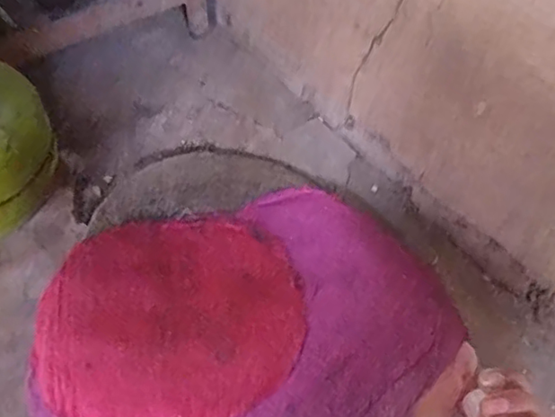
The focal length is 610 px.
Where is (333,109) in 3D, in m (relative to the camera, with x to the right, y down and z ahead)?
(0.094, -0.166, 1.025)

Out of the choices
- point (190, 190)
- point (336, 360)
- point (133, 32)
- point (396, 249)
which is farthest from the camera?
point (133, 32)

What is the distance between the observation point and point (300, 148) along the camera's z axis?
104.6 cm

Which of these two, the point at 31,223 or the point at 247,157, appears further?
the point at 247,157

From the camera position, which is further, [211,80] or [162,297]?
[211,80]

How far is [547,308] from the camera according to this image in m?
0.796

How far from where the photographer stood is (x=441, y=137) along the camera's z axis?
0.844 m

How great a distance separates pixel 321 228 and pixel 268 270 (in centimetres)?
10.3

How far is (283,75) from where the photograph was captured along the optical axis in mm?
1123

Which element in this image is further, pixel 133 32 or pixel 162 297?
pixel 133 32

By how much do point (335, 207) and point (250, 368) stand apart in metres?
0.298

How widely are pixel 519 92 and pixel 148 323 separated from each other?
52.8cm

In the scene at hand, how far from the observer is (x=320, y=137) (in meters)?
1.041

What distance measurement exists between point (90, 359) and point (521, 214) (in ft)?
1.852

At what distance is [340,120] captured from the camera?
1.012m

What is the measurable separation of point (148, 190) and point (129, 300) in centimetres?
24.0

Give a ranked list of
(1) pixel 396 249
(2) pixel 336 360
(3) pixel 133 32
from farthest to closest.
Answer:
(3) pixel 133 32, (1) pixel 396 249, (2) pixel 336 360

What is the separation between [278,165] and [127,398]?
1.448 feet

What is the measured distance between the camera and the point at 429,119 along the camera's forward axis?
847mm

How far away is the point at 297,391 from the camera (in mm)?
730

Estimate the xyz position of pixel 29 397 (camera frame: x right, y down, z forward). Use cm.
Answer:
(-29.0, 22.1, 72.1)

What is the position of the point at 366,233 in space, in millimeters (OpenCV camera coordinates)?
(133, 37, 908)

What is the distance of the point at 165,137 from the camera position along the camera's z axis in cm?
107.5
